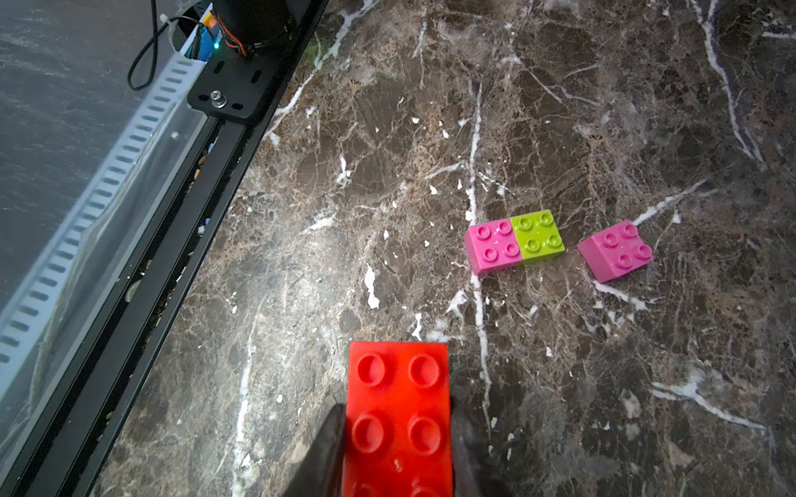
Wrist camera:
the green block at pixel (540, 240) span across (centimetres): 3.0
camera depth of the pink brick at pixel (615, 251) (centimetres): 19.8
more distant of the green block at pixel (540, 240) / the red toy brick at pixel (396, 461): green block
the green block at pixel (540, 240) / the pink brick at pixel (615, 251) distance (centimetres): 5.2
